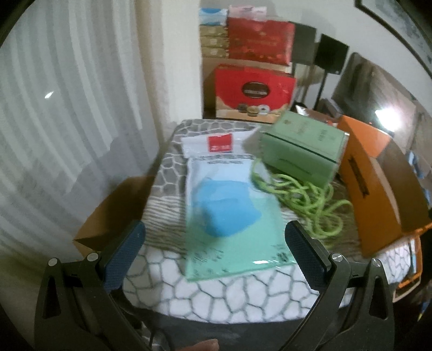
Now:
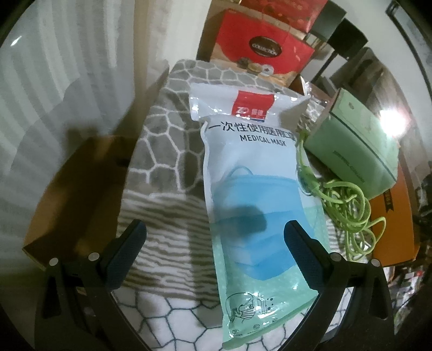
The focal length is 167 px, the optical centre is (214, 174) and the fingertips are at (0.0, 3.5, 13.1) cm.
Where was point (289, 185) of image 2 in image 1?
[236, 184]
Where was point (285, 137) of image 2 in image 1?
[244, 158]
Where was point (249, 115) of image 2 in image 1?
[220, 150]
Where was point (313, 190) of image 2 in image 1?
[262, 188]
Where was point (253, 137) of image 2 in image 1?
[216, 162]
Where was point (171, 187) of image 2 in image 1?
[173, 193]
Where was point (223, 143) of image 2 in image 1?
[198, 167]
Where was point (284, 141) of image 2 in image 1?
[241, 161]
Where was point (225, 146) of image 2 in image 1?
[199, 169]
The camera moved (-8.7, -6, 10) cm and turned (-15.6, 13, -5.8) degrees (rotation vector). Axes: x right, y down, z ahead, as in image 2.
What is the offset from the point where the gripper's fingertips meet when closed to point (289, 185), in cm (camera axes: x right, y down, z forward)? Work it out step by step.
In image 1: (236, 184)
Lens distortion: small
Without the rotation = (236, 184) rotated by (15.6, -13, 5.8) degrees = (199, 138)
Disparity in x = 199 - 289 = -90 px
Pixels from centre = 199 - 214 = -15 px
Depth = (focal length * move right - pixels from centre * move ahead) / disparity = (167 * (-8.7) - (-15) * 10) / (-90) = (-1452.9 - (-150)) / (-90) = -1302.9 / (-90) = 14.5 cm
Right of the camera ~ 7.0 cm
Down from the camera ~ 1.1 cm
Offset = (right, down, depth) - fingertips = (7.0, 1.1, 14.5) - (0.0, 3.5, 13.1) = (7.0, -2.4, 1.4) cm
Between the fingers? no
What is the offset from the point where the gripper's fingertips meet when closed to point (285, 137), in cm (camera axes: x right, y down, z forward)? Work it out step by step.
In image 1: (244, 158)
Lens distortion: too large to triangulate
Estimated depth ~ 17.4 cm
Right of the camera ~ 8.1 cm
Down from the camera ~ -4.2 cm
Offset = (right, down, depth) - fingertips = (8.1, -4.2, 17.4) - (0.0, 3.5, 13.1) = (8.1, -7.7, 4.3) cm
Between the fingers? no
